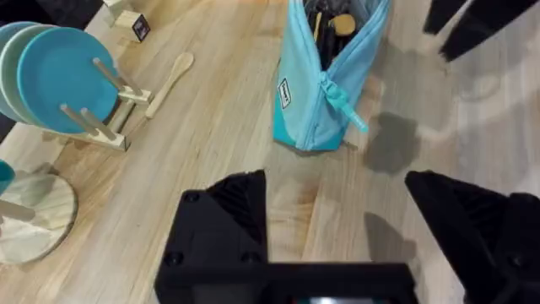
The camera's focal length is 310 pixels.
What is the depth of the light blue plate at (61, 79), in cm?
34.2
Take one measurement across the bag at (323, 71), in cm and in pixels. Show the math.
Actual size ≈ 9.7 cm
Opposite edges: (279, 65), (366, 78)
Size in pixels = √((366 - 279)² + (78 - 65)²) = 88 px
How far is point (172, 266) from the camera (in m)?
0.117
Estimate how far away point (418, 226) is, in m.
0.309
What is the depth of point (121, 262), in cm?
32.0
